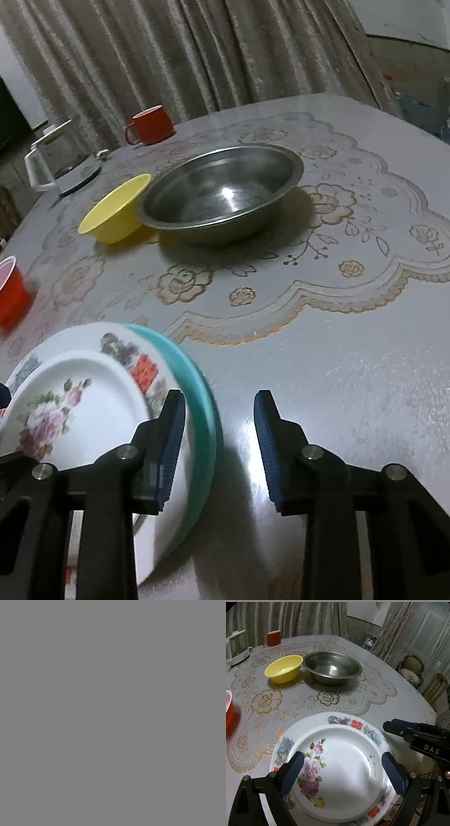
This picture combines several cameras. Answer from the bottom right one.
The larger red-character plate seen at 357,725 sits 7.1in from the camera.
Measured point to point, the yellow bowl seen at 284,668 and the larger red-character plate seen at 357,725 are 11.4in apart.
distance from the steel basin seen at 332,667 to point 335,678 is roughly 4.9in
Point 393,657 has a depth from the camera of 75.2in.
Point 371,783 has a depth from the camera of 5.4in.
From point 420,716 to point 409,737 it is 11.8in.
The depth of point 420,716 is 12.3in.
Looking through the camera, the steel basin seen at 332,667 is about 13.0in away.
